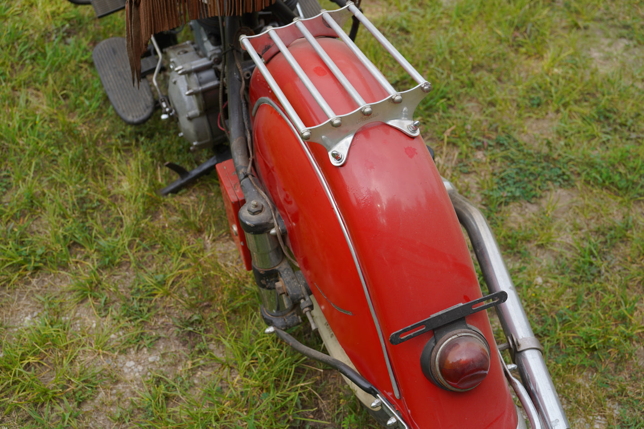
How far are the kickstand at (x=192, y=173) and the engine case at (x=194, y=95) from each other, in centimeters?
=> It's about 25.8 cm.
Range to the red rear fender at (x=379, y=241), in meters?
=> 1.071 m or so.
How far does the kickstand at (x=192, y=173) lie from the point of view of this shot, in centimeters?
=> Estimated at 175.5 cm.
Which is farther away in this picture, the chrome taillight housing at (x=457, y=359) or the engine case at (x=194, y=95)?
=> Probably the engine case.
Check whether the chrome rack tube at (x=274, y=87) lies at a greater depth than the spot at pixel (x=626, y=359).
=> no
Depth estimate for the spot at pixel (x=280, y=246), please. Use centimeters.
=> 126.6 cm or so.
